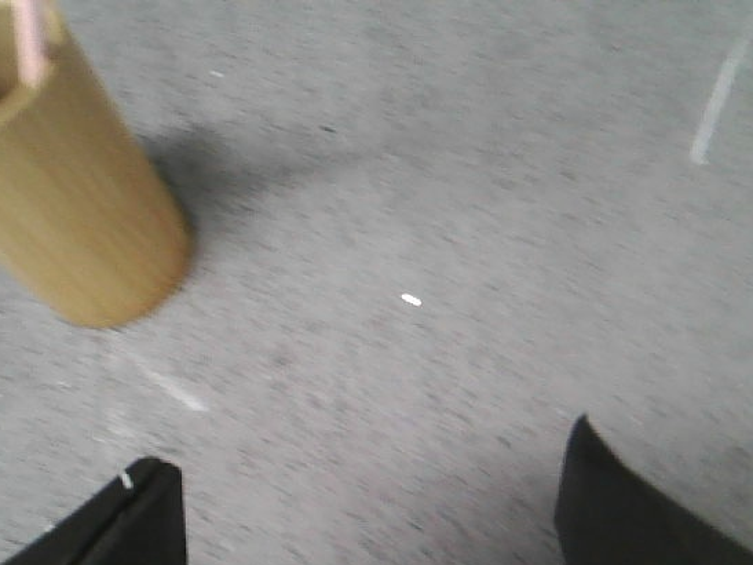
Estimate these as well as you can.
Does reaching the pink chopstick located at 25,51 mean moving the hand left or right?
=> From the hand's current position, the pink chopstick located at 25,51 is to the left.
how far is the hand from the bamboo holder located at 37,171 at the finger tips
=> The gap between the jaw tips and the bamboo holder located at 37,171 is about 185 millimetres.
How far must the jaws travel forward to reach the level of the pink chopstick located at 25,51?
=> The remaining forward travel before the fingers are even with the pink chopstick located at 25,51 is 140 millimetres.
